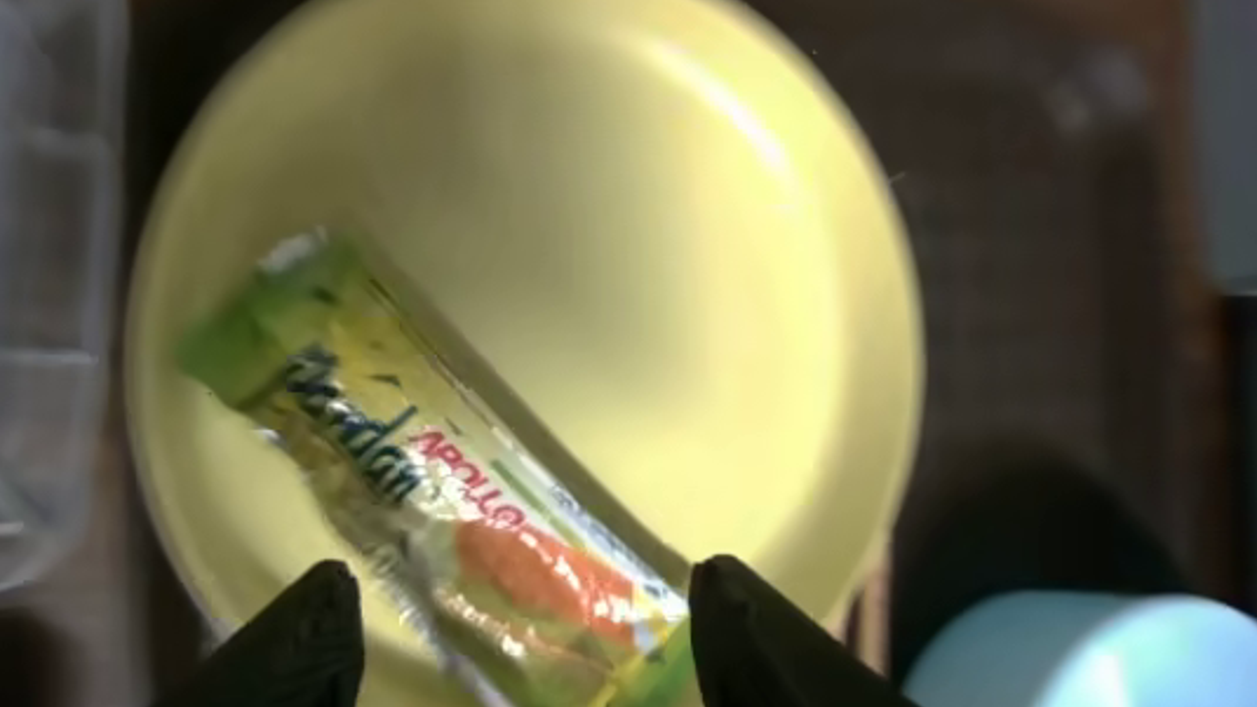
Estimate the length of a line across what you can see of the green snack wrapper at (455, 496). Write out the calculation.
True size: about 4.2 cm
Endpoints: (376, 570), (515, 440)
Size in pixels = sqrt((515 - 376)^2 + (570 - 440)^2) = 190 px
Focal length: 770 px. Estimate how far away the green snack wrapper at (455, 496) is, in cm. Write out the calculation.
Distance = focal length * true size / size in pixels = 770 * 4.2 / 190 = 17.0 cm
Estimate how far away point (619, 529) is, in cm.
18.8
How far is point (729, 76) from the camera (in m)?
0.19
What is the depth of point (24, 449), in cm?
15.2
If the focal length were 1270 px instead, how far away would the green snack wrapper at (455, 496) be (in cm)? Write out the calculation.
Distance = focal length * true size / size in pixels = 1270 * 4.2 / 190 = 28.1 cm
